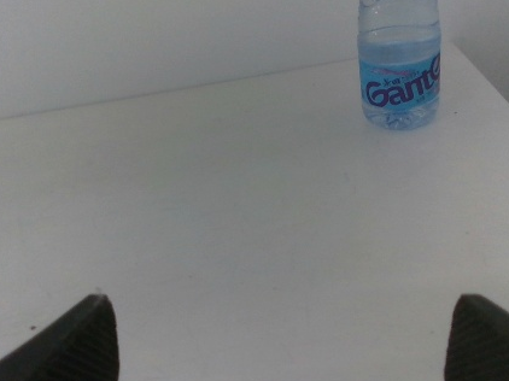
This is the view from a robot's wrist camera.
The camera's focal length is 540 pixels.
- lateral gap from the gripper to the bottle at 399,27 (metres): right by 0.10
- tool-frame up/down offset to the bottle at 399,27 (metres): up by 0.04
- remaining TCP advance to the bottle at 399,27 (metres): 0.34
